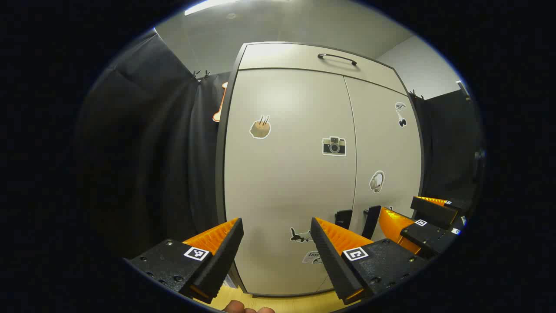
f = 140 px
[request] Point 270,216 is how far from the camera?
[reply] Approximately 233 mm.
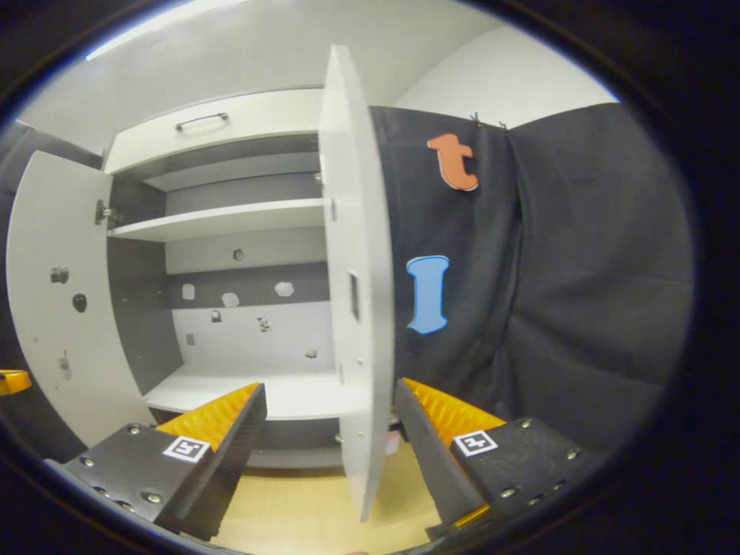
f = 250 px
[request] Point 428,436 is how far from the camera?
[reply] Approximately 83 mm.
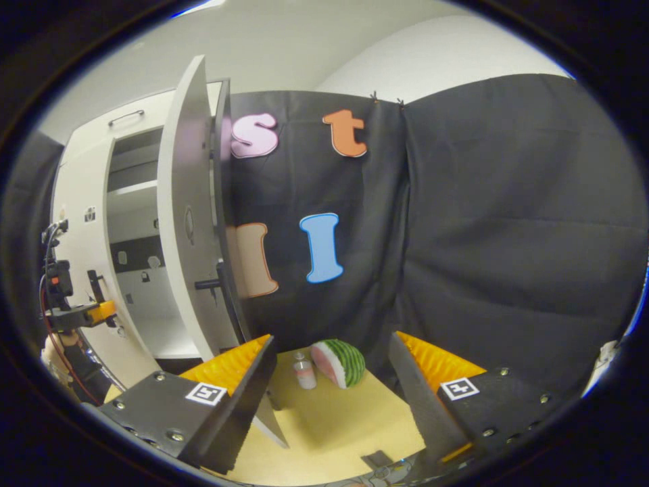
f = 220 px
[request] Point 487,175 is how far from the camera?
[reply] Approximately 456 mm.
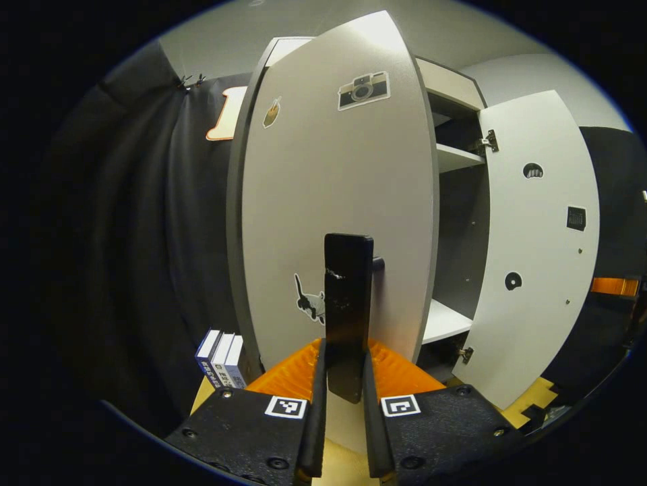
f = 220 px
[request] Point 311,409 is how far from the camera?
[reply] Approximately 61 mm.
